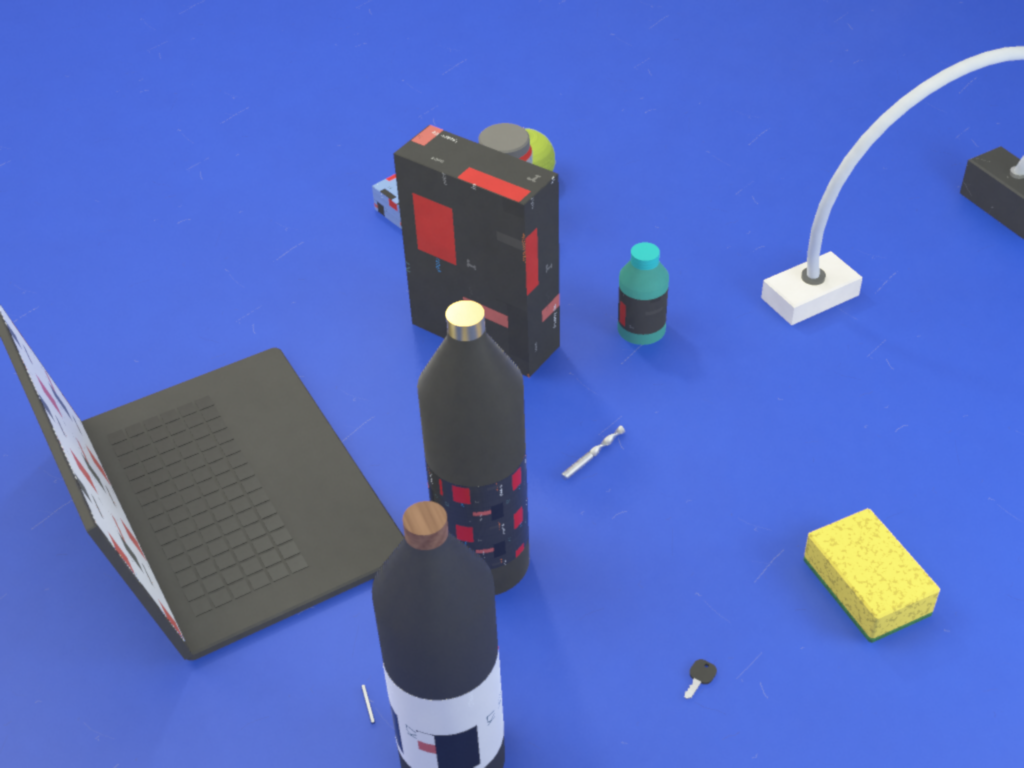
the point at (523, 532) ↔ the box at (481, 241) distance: 1 foot
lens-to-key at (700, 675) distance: 4 feet
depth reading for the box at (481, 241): 4 feet
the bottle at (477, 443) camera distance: 4 feet
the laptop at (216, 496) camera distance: 4 feet
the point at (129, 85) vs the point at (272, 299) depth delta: 1 foot
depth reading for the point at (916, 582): 4 feet
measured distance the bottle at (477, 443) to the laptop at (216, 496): 1 foot
